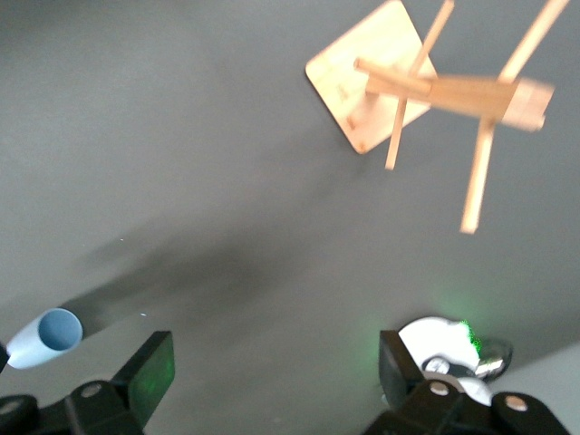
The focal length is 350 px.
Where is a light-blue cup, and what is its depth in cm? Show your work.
Location: (53, 334)
Opposite edges: (33, 321), (52, 359)
Apparent size = sqrt((52 - 33)**2 + (359 - 321)**2) = 42 px
True size ~ 7.2 cm
Depth = focal length * true size / apparent size = 350 * 7.2 / 42 = 60.0 cm
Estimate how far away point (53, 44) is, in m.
0.48
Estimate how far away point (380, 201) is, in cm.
60.5
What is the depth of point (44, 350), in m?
0.57
